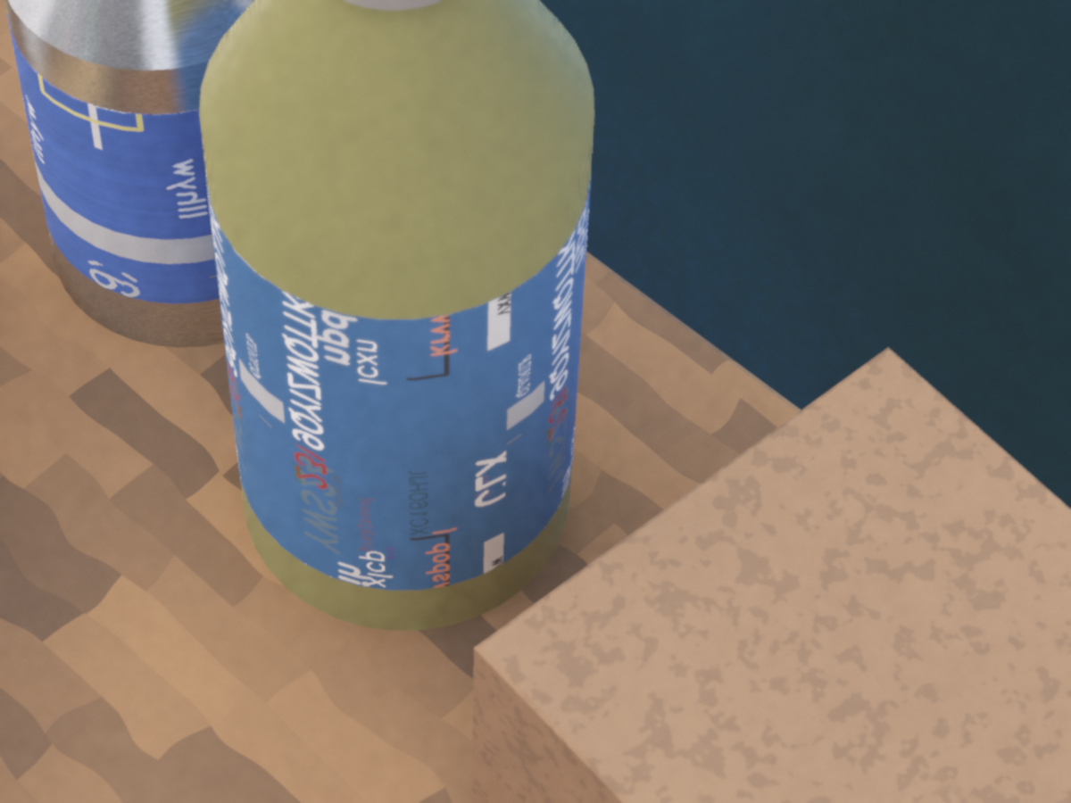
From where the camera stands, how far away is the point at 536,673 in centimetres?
44.8

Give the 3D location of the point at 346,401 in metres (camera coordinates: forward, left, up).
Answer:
(0.475, 0.032, 0.000)

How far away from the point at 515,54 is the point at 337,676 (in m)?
0.144

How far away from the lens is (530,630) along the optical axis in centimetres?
45.3

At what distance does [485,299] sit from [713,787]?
87 millimetres

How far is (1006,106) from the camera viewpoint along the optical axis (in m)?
1.008

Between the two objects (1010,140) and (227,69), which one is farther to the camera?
(1010,140)

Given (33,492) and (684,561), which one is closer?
(684,561)

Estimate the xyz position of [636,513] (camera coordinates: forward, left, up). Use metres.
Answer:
(0.552, -0.020, -0.022)

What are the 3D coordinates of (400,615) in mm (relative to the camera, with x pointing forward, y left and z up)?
(531, 26, -40)

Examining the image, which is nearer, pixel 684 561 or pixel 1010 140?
pixel 684 561

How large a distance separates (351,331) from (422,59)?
0.172ft

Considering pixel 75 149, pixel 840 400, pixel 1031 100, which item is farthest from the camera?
pixel 1031 100

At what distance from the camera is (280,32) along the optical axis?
0.436m

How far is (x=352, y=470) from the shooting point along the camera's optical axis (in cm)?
49.2

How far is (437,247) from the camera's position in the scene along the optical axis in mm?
441

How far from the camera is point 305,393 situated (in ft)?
1.568

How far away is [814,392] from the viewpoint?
1221 millimetres

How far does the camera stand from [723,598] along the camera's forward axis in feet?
1.499

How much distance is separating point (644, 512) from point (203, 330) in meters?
0.097

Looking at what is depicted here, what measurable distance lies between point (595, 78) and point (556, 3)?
3.7 cm

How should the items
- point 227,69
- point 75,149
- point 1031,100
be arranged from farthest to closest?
point 1031,100, point 75,149, point 227,69

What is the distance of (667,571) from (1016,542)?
0.192 feet
